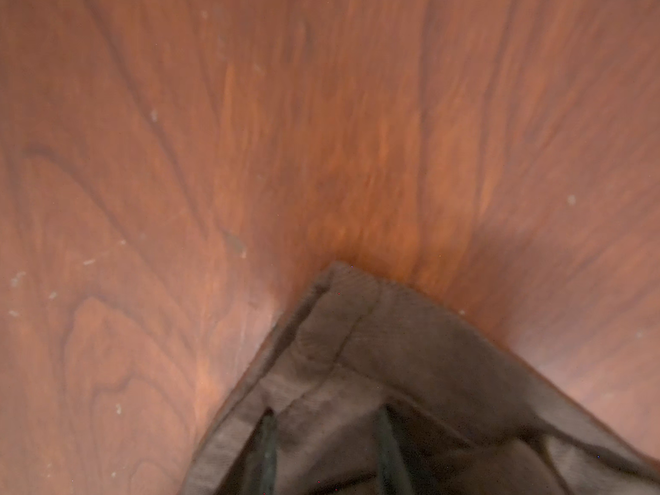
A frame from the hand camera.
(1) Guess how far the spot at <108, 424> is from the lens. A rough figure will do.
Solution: It's about 11 cm away.
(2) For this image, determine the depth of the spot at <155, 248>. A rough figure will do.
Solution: About 8 cm.
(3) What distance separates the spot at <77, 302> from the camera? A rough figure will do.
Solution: 9 cm, roughly.
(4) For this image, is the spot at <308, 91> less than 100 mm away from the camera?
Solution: yes
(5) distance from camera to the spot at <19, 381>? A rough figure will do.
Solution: The camera is 11 cm from the spot at <19, 381>.
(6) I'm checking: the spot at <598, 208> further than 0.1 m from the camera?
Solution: no
